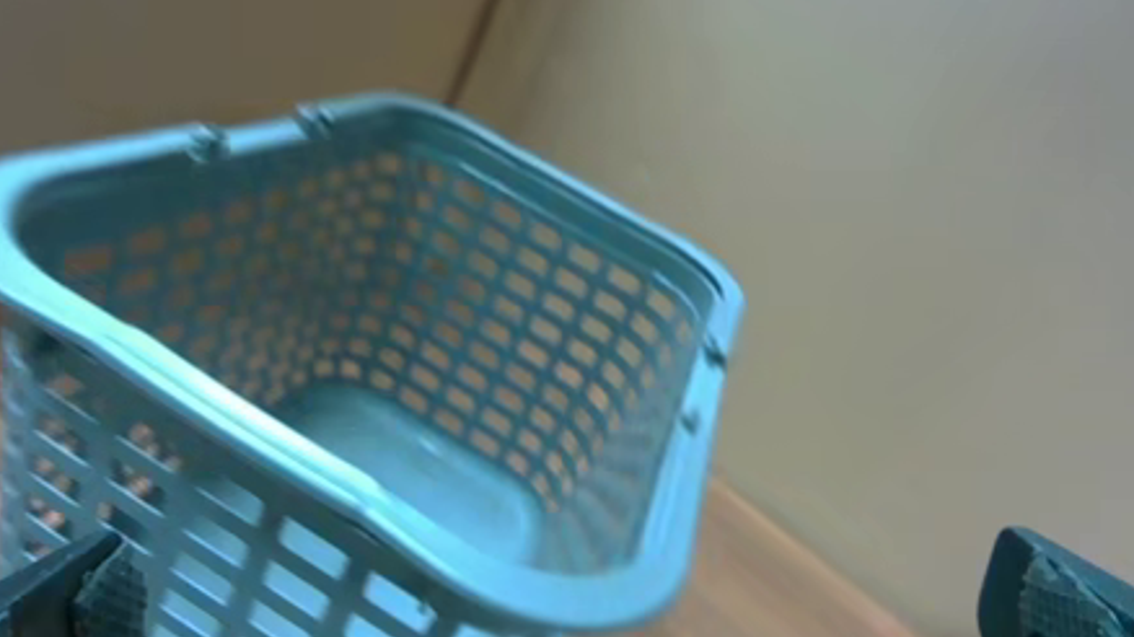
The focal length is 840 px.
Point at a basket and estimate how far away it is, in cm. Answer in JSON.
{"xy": [368, 348], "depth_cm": 70.8}
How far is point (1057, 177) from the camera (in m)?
0.745
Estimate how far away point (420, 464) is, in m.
0.685
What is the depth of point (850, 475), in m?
0.874
